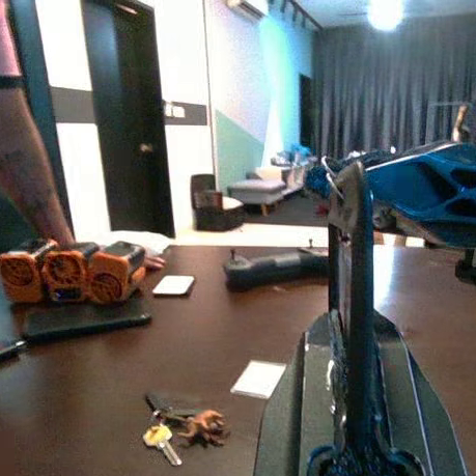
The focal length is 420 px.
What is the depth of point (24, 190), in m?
0.67
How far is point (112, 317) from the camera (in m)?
0.57
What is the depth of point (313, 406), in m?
0.07
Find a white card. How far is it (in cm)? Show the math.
Position in the image: (172, 284)
Edge pixels: (158, 285), (191, 285)
Size in the image = 191 - 158 = 33 px
Actual size: about 5.5 cm
Depth = focal length * actual size / size in the image = 420 * 5.5 / 33 = 70.0 cm
